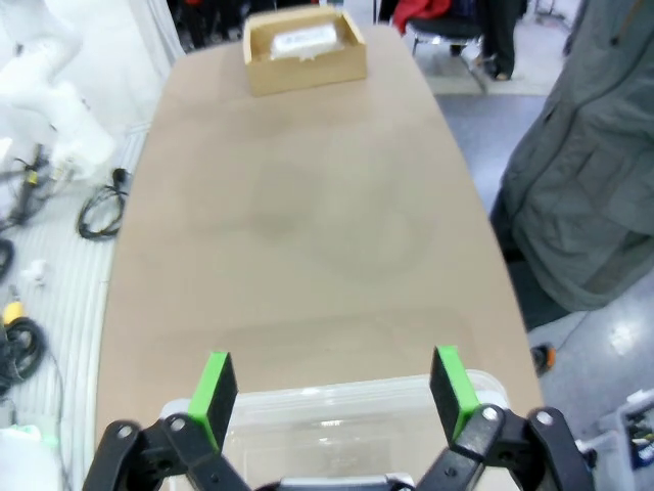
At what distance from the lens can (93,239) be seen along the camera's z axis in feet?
2.44

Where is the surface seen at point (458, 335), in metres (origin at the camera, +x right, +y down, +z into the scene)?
(0.166, 0.105, 0.447)

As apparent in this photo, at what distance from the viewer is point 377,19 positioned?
83.01 inches

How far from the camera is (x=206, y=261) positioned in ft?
1.75

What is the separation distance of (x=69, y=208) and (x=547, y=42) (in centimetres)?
360.7

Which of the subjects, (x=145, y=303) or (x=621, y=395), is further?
(x=621, y=395)

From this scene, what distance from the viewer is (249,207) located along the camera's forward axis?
57.7cm

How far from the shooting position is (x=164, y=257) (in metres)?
0.54

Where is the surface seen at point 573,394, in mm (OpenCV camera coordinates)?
(974, 561, 1175)

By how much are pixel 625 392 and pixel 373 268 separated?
1471 millimetres

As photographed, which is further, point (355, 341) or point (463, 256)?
point (463, 256)

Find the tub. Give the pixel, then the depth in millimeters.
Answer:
(337, 404), 348 millimeters

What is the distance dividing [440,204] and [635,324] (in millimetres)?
1493

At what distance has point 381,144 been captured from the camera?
624mm

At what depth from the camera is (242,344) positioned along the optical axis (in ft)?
1.52

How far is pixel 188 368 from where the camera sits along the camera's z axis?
45.1 cm

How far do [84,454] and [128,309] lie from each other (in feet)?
1.04

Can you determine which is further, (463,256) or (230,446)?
(463,256)
